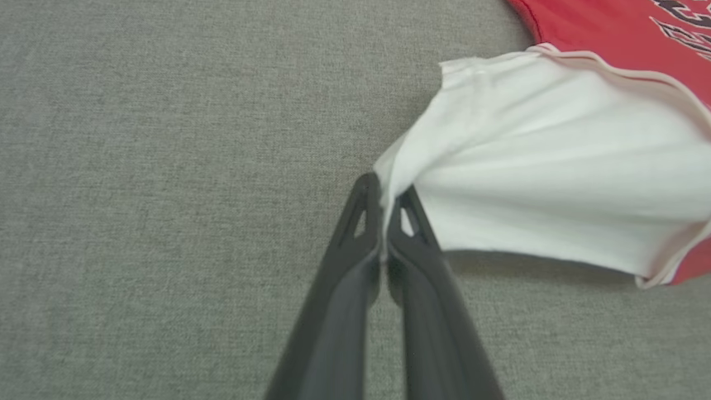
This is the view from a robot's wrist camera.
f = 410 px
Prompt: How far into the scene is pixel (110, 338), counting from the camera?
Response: About 14.6 centimetres.

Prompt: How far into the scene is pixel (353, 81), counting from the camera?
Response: About 20.1 centimetres.

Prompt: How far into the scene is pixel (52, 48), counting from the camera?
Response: About 19.4 centimetres.

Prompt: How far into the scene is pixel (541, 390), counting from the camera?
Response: About 15.5 centimetres.

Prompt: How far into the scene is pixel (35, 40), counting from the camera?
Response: About 19.6 centimetres.

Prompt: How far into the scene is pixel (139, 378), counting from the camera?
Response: About 14.3 centimetres.

